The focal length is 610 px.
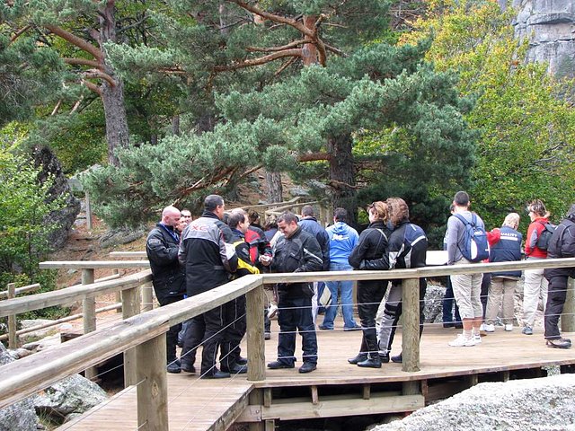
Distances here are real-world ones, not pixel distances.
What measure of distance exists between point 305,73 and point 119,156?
3.94 m

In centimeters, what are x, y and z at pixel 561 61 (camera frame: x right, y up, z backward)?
(1585, 890, -3538)

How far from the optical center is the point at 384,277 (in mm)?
5562

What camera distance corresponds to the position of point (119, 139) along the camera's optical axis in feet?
66.5

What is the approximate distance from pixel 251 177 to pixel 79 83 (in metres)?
8.31

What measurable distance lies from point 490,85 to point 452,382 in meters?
13.5

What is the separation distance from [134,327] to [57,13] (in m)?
14.7

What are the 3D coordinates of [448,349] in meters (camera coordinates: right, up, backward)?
(1.81, -1.51, -6.88)

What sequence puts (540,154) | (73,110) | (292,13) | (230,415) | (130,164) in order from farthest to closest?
(73,110) > (540,154) > (292,13) > (130,164) > (230,415)

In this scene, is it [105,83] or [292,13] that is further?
[105,83]

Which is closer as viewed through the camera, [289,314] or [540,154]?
[289,314]

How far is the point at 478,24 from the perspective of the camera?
19.9 m

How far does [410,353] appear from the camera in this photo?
5.84 meters

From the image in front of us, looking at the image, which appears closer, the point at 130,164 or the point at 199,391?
the point at 199,391

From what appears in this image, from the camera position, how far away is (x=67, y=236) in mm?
22703

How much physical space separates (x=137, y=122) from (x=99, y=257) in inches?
232

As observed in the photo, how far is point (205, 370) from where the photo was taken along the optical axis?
17.8ft

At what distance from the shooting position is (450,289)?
825cm

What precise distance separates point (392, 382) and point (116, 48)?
10.1m

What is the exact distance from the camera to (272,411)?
219 inches

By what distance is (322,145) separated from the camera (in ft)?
36.7

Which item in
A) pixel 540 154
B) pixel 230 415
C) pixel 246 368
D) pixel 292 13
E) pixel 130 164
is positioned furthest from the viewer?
pixel 540 154

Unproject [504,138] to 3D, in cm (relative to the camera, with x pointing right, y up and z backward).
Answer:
(605, 214, -1709)
